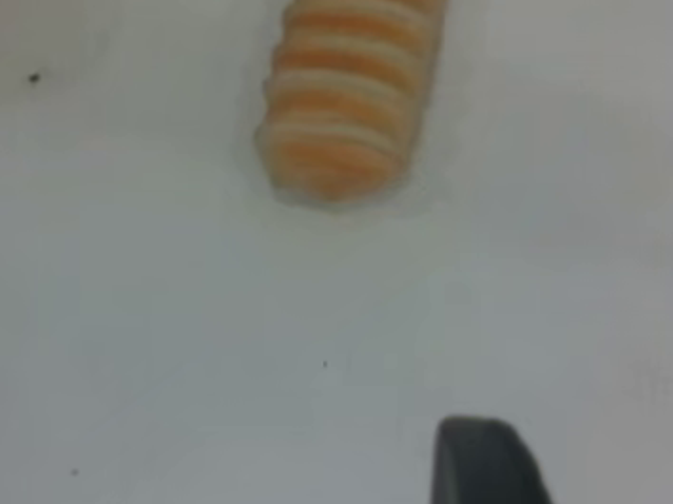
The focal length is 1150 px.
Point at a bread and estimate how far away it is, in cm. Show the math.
Location: (346, 88)
Edges: (284, 17), (434, 53)
Span in pixels = √((434 - 284)² + (53 - 17)²) = 154 px
Physical span ≈ 6.1 cm
Depth = focal length · physical span / span in pixels = 1150 · 6.1 / 154 = 45.6 cm
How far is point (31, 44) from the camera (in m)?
0.516
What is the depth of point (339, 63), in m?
0.448
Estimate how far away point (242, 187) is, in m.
0.478
